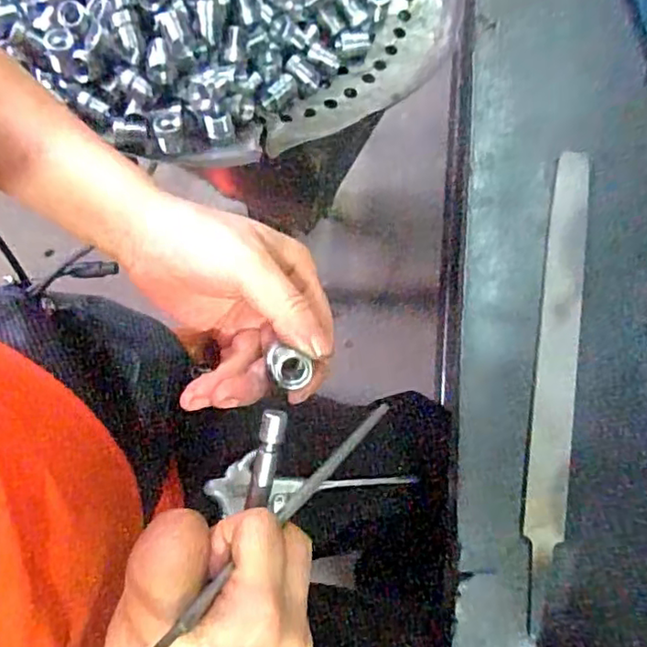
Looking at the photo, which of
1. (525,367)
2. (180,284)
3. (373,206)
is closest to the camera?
(180,284)

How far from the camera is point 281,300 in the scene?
11.19 inches

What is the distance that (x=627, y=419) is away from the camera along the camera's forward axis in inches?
15.58

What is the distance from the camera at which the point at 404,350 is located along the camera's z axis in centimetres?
99.6

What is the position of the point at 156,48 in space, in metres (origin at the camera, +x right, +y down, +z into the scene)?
(-0.116, -0.188, 0.435)

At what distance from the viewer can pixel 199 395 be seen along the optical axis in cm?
29.1

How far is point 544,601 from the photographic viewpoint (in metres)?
0.36

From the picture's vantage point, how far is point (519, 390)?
15.63 inches

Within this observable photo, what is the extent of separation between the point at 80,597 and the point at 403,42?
18.23 inches

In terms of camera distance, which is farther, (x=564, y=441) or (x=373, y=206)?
(x=373, y=206)

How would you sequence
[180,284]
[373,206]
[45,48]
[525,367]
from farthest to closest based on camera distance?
1. [373,206]
2. [45,48]
3. [525,367]
4. [180,284]

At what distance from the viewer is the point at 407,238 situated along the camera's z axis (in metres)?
1.03

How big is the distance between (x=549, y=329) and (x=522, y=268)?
45 millimetres

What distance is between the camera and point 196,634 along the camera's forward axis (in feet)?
0.74

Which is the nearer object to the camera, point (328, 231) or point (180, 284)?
point (180, 284)

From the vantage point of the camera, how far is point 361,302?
3.403 feet

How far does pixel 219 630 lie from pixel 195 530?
41mm

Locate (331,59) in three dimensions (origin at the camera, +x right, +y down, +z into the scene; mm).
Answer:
(5, -201, 496)

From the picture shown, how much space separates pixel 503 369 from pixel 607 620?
6.03 inches

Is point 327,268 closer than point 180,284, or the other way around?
point 180,284

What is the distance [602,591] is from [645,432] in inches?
3.98

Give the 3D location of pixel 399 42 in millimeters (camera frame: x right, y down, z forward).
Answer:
(59, -223, 520)

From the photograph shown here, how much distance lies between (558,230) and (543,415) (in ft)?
0.41
